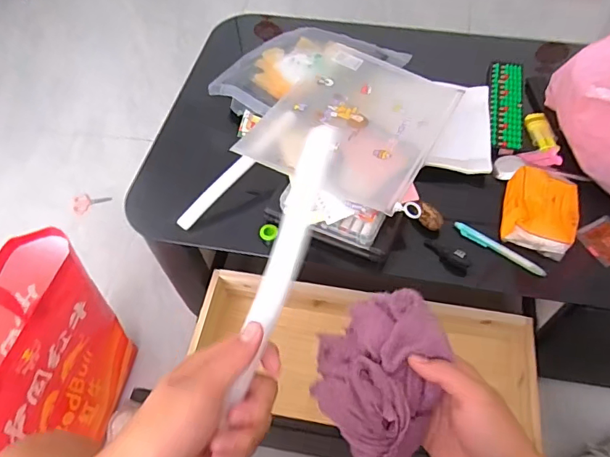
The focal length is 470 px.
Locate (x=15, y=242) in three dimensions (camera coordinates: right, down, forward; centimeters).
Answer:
(-41.8, 2.1, 69.2)

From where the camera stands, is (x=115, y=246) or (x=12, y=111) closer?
(x=115, y=246)

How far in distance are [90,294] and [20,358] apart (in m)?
0.173

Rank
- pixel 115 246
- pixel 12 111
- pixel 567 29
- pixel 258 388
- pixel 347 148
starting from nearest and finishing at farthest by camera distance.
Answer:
pixel 258 388, pixel 347 148, pixel 115 246, pixel 567 29, pixel 12 111

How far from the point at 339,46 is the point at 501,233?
0.424m

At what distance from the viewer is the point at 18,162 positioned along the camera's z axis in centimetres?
135.8

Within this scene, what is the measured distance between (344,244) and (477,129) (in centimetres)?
32.1

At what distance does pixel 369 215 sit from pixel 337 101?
0.206 meters

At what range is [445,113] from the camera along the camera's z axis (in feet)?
2.319

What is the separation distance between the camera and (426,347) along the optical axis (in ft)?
1.185

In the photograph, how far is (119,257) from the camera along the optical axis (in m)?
1.146

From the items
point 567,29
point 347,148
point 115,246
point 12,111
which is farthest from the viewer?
point 12,111

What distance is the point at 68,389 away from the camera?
0.820 metres

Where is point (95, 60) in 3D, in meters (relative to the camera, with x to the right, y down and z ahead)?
(-0.696, -0.559, 1.579)

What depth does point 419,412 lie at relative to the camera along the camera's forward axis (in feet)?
1.218

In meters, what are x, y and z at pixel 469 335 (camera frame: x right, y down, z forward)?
(0.313, 0.203, 0.870)

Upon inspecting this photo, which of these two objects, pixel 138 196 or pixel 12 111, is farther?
pixel 12 111

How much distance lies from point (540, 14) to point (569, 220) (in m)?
0.958

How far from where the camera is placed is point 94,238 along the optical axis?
119.0 cm

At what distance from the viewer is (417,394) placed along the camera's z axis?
0.369 m

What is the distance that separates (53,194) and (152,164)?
2.039 ft

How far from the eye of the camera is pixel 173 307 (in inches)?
41.33

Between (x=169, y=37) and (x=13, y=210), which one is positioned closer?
(x=13, y=210)
